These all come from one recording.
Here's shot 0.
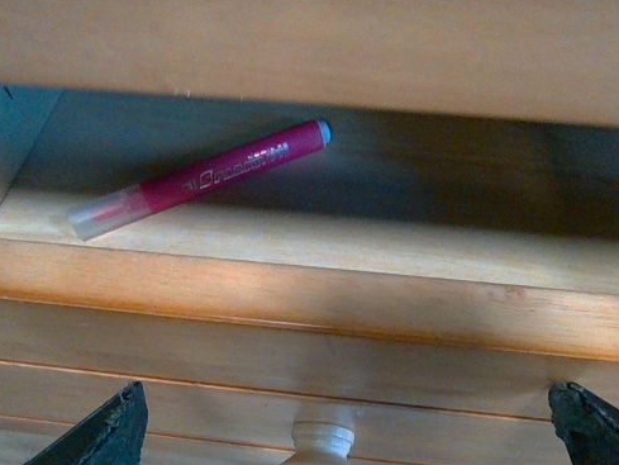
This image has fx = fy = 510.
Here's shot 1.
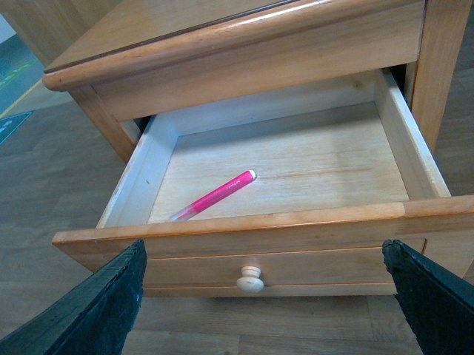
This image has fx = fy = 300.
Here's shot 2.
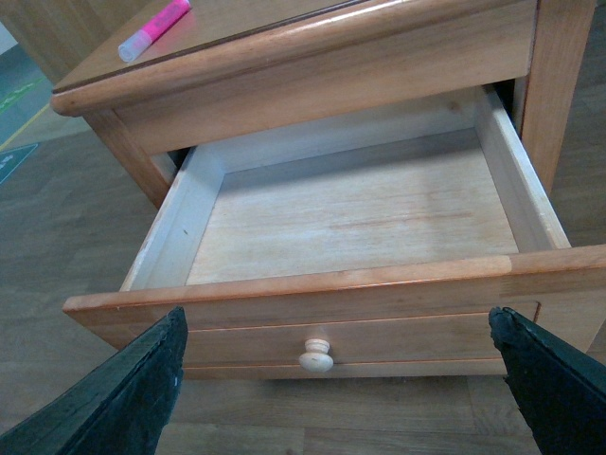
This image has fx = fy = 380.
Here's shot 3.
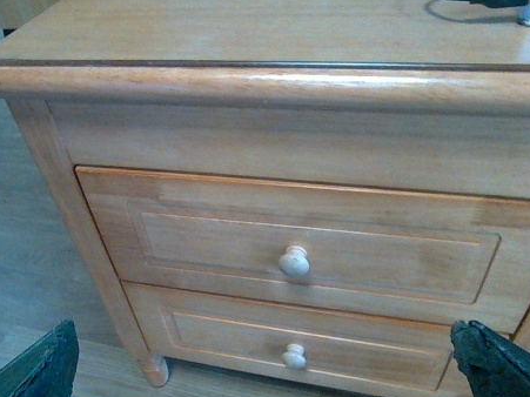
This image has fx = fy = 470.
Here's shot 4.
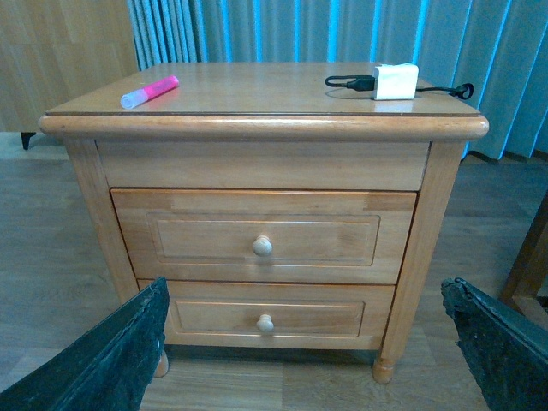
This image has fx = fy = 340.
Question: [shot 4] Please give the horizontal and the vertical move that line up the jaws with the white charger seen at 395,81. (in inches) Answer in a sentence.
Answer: Lining the jaws up with the white charger seen at 395,81 requires a translation of 5.1 in right and 0.0 in up.

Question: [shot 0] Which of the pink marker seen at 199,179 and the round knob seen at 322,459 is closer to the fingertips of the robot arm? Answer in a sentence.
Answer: In the comparison of the pink marker seen at 199,179 and the round knob seen at 322,459, the gripper's nearest is the round knob.

